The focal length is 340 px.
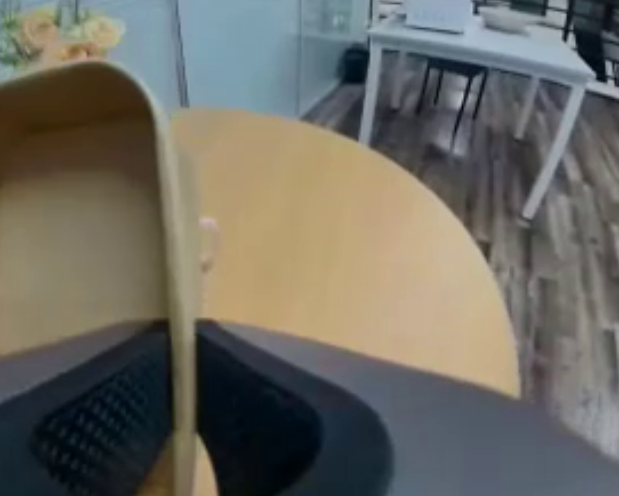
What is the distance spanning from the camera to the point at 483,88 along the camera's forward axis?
247.7cm

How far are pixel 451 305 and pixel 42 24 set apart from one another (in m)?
0.552

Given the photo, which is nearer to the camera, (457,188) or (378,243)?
(378,243)

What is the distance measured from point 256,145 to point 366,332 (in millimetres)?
416

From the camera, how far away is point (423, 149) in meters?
2.252

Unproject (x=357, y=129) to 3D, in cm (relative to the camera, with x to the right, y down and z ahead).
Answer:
(36.6, -80.8, 241.1)

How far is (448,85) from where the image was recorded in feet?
10.331

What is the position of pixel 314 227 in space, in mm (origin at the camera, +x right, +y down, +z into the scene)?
(7, -28, 500)

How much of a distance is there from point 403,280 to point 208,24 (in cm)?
123.7

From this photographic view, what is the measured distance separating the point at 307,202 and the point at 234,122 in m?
0.313

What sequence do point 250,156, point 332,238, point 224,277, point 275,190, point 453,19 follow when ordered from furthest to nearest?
point 453,19 > point 250,156 > point 275,190 > point 332,238 > point 224,277

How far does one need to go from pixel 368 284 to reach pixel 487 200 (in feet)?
5.804

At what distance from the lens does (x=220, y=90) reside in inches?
54.46

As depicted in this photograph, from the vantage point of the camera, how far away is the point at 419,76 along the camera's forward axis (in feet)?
10.784

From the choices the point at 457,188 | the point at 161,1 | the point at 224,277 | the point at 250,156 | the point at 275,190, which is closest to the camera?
the point at 224,277

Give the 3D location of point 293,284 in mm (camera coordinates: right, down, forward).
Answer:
(-18, 43, 427)

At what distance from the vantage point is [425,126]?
2488 millimetres

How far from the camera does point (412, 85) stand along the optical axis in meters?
3.075

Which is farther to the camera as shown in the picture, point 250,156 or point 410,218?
point 250,156

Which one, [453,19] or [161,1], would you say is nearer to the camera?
[161,1]

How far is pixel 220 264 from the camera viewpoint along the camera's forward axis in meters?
0.432

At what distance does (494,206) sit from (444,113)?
3.723 ft

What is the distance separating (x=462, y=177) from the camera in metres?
2.073
